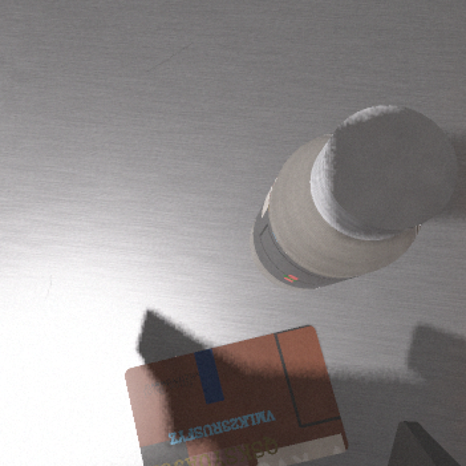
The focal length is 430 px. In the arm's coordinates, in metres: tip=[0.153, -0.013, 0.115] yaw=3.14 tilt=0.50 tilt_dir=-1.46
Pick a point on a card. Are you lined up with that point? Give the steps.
Card: at (234, 410)
Going straight down, the gripper lands at: (184, 384)
Error right in the picture ~ 0.022 m
Error up in the picture ~ -0.010 m
Picture right, in the arm's axes = (cos(yaw), sin(yaw)) = (cos(3.14), sin(3.14)) = (-1.000, 0.002)
Picture up, in the arm's axes = (-sin(yaw), cos(yaw)) = (-0.002, -1.000)
Move = error right * picture right + error up * picture up = 0.022 * (-1.000, 0.002) + (-0.010) * (-0.002, -1.000) = (-0.022, 0.010) m
Goal = tip + move = (0.153, -0.013) + (-0.022, 0.010) = (0.131, -0.003) m
Distance to move = sqrt((-0.022)**2 + 0.010**2) = 0.024 m
Lined up (within 0.02 m)? 0.024 >= 0.02, so no
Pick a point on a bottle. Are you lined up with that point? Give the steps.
Bottle: at (353, 198)
Going straight down, the gripper lands at: (184, 384)
Error right in the picture ~ 0.042 m
Error up in the picture ~ 0.056 m
Picture right, in the arm's axes = (cos(yaw), sin(yaw)) = (cos(3.14), sin(3.14)) = (-1.000, 0.002)
Picture up, in the arm's axes = (-sin(yaw), cos(yaw)) = (-0.002, -1.000)
Move = error right * picture right + error up * picture up = 0.042 * (-1.000, 0.002) + 0.056 * (-0.002, -1.000) = (-0.042, -0.056) m
Goal = tip + move = (0.153, -0.013) + (-0.042, -0.056) = (0.111, -0.069) m
Distance to move = sqrt((-0.042)**2 + (-0.056)**2) = 0.070 m
Lined up (within 0.02 m)? 0.070 >= 0.02, so no
